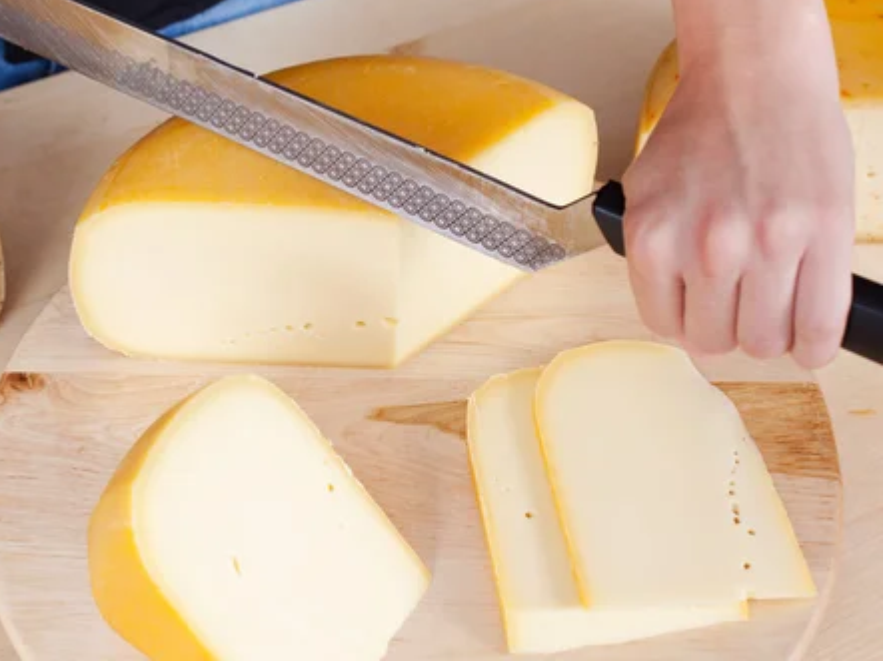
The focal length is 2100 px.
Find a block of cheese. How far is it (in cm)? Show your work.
Pixel: (310, 236)
Opposite edges: (74, 300), (594, 132)
Apparent size = sqrt((594 - 74)^2 + (300 - 132)^2) = 546 px
Real size ≈ 25.9 cm
Depth = focal length * real size / apparent size = 2100 * 25.9 / 546 = 99.6 cm
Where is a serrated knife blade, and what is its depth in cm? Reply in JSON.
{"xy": [242, 102], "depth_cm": 95.6}
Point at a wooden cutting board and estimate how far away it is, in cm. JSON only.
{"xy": [390, 460], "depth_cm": 95.3}
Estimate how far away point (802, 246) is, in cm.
82.2
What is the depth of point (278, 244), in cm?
98.5
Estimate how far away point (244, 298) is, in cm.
100.3
